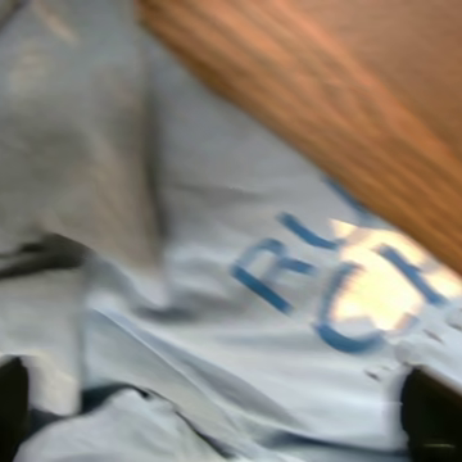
(1) For the next grasp on the fabric near (100, 232), shift left or shift right?
Solution: Left.
(2) Tell me the along-axis distance from the gripper's tips to the fabric near (100, 232). A rough figure will do.
Solution: About 8 cm.
